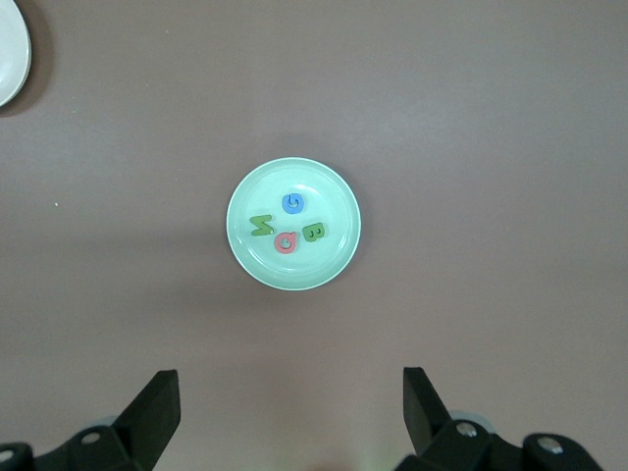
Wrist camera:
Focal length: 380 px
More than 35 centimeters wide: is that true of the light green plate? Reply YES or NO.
NO

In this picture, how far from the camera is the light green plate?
58 centimeters

